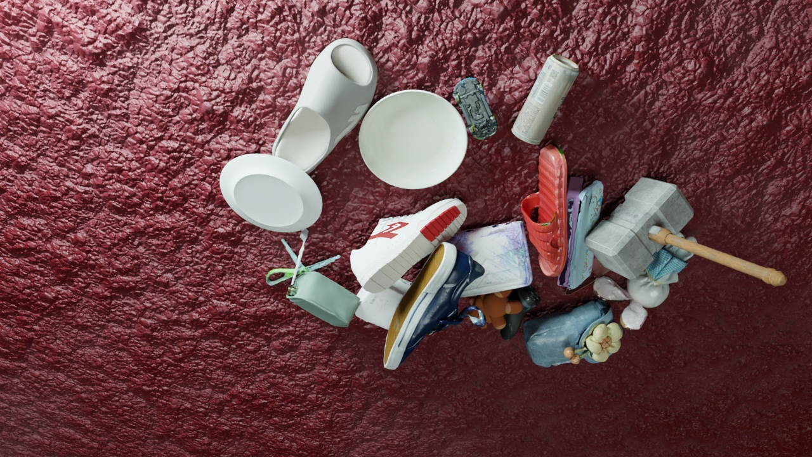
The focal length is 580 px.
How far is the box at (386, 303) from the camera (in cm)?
119.1
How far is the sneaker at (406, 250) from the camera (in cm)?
107.2
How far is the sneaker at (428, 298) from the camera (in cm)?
109.1
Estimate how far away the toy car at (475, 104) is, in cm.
95.4
